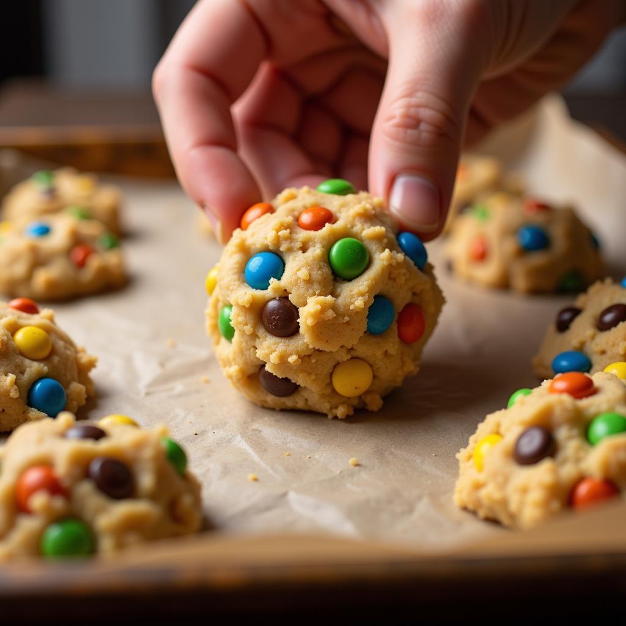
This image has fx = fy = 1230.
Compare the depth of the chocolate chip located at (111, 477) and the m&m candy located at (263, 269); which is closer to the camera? The chocolate chip.
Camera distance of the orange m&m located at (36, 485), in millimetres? 304 mm.
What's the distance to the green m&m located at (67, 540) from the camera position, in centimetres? 30.0 cm.
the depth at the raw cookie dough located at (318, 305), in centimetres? 37.4 cm.
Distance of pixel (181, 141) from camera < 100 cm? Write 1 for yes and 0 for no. 1
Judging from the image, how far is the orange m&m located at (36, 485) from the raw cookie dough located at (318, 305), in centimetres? 10.8 cm.
